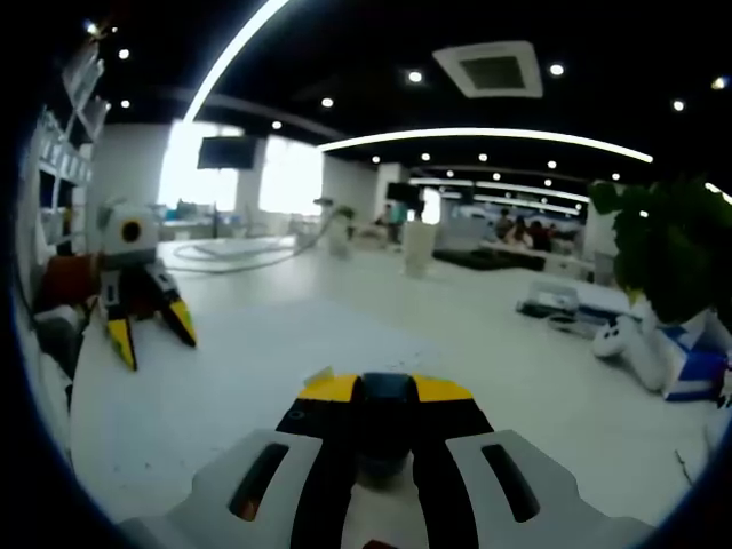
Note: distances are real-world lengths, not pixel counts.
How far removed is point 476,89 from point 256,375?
326.2cm

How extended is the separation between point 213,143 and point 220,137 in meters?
0.089

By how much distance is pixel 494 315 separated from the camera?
34.6 cm

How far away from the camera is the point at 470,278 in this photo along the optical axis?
1.965 feet

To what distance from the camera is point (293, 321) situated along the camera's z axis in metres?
0.264

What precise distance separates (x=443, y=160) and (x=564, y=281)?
555.8 centimetres

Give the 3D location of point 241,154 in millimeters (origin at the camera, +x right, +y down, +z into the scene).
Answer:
(-1318, -1070, 1884)

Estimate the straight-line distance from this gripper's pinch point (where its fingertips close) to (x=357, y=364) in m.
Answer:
0.082

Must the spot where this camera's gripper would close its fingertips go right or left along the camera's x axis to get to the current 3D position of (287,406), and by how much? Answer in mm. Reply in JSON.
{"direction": "left", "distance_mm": 72}

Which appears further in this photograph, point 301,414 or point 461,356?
point 461,356

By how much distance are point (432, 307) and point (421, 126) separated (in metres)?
4.673

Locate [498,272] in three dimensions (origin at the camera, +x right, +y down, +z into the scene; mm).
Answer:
(390, 20, 736)

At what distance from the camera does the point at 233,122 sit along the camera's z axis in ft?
11.556

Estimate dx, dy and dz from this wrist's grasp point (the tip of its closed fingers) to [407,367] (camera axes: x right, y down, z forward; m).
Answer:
(0.013, 0.033, 0.072)

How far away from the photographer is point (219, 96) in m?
2.653

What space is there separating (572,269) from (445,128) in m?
3.098

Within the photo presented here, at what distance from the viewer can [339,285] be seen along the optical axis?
43.0cm

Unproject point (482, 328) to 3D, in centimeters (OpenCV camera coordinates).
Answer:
(13.4, 8.2, 29.2)

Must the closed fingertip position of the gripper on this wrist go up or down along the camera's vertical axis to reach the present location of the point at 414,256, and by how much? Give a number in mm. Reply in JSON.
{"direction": "up", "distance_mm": 78}

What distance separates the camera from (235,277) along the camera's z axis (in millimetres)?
401

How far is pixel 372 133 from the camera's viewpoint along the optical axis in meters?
4.706

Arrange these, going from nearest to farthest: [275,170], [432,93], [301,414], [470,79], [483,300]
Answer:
[301,414] < [483,300] < [470,79] < [432,93] < [275,170]

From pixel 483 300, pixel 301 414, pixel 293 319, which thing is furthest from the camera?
pixel 483 300

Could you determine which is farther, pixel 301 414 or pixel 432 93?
pixel 432 93

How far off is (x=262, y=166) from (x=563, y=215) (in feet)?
22.522

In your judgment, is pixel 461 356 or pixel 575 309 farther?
pixel 575 309

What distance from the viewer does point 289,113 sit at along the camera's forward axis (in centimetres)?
387.2
